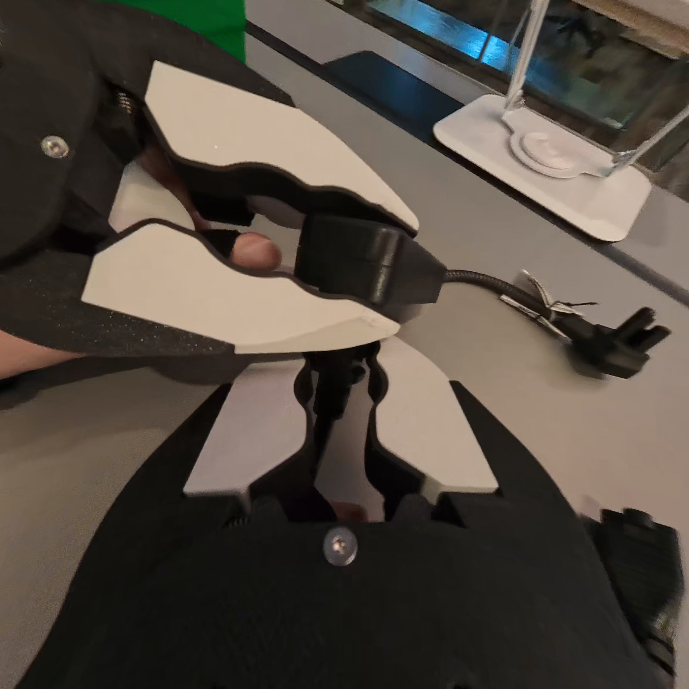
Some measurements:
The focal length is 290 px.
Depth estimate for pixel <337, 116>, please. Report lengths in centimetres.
Depth: 31.4 centimetres.
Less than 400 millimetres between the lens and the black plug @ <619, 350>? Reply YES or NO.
YES.
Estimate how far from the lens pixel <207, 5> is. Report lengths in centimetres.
I'd say 23.1 centimetres.
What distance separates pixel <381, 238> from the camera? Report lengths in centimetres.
9.1 centimetres from the camera.
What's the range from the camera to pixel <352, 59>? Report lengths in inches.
That's 14.9 inches.
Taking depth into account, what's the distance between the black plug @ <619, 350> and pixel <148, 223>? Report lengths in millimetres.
Looks like 254 millimetres.
